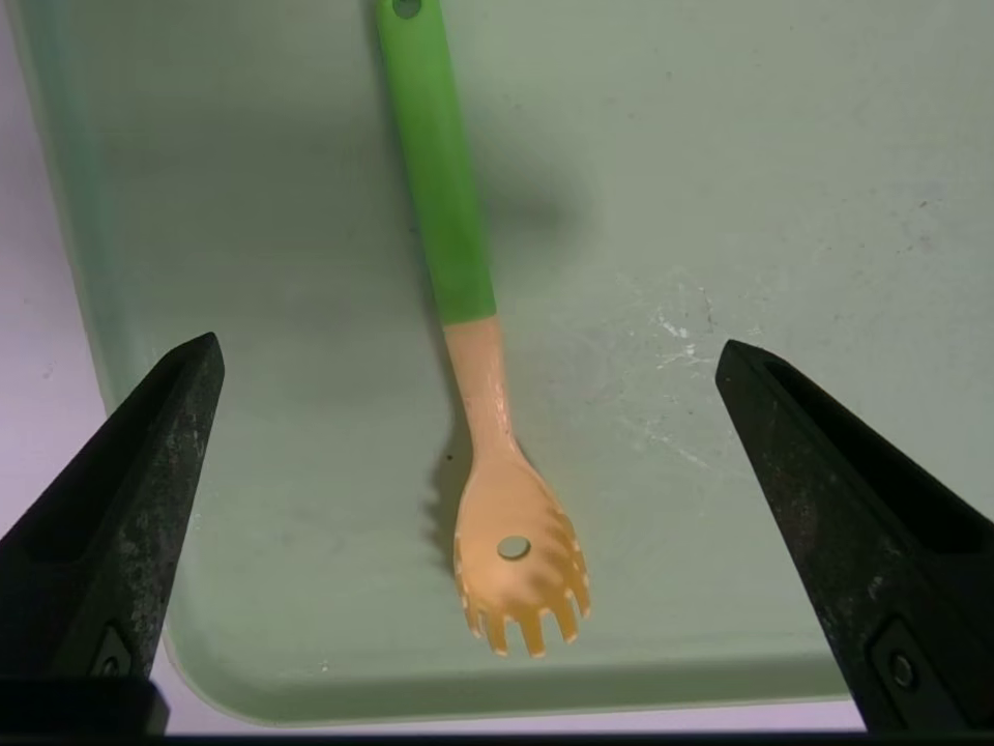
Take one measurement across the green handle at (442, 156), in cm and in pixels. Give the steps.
Actual span ≈ 1.4 cm
Opposite edges: (406, 164), (467, 152)
Span in pixels = sqrt((467 - 406)^2 + (164 - 152)^2) = 62 px
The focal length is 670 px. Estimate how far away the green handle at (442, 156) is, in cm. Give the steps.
Distance = focal length * actual span / span in pixels = 670 * 1.4 / 62 = 15.1 cm
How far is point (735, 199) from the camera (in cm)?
16.5
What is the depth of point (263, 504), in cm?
19.4
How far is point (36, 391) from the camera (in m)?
0.183
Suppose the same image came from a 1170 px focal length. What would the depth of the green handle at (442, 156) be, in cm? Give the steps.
Distance = focal length * actual span / span in pixels = 1170 * 1.4 / 62 = 26.4 cm
